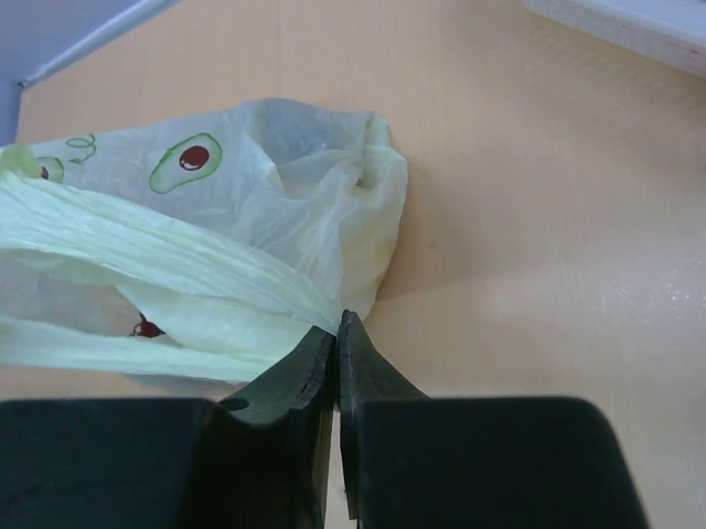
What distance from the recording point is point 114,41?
606mm

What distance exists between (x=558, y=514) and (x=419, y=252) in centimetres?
31.6

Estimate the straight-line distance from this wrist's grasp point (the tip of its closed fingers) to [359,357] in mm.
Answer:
48

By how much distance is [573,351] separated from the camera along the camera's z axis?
281 millimetres

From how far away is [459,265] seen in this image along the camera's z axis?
0.33 m

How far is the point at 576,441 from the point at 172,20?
0.66 metres

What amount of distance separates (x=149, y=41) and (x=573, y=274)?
58.3cm

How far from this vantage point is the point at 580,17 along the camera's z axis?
0.935 ft

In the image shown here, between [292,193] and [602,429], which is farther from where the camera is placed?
[292,193]

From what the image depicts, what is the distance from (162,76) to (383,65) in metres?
0.31

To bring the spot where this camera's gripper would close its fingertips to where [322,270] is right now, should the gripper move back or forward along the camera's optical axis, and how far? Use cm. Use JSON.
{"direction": "forward", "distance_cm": 11.3}

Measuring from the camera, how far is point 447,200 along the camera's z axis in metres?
0.34

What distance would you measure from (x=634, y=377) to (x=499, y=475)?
28.9cm

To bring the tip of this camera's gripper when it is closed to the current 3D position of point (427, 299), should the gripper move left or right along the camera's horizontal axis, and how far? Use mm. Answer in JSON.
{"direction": "right", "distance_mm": 60}

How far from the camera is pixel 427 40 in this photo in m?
0.37

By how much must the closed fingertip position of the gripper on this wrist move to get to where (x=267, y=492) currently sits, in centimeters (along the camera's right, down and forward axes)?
(-0.5, 0.8, -9.7)

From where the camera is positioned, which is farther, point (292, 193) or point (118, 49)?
point (118, 49)

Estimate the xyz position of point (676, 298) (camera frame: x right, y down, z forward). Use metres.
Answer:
(0.196, 0.018, 0.262)

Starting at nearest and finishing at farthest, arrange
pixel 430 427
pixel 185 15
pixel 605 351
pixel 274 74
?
pixel 430 427 → pixel 605 351 → pixel 274 74 → pixel 185 15

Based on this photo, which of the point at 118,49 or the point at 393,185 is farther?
the point at 118,49

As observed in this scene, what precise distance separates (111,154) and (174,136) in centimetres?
5.0

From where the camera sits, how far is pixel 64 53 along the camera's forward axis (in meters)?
0.65

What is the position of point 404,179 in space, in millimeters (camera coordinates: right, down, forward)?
(37, -67, 331)

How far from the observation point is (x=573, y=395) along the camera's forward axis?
0.28m

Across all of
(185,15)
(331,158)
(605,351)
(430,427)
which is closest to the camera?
(430,427)

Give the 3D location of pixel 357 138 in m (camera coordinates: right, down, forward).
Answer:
(0.002, -0.104, 0.349)

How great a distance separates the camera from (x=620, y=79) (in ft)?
0.98
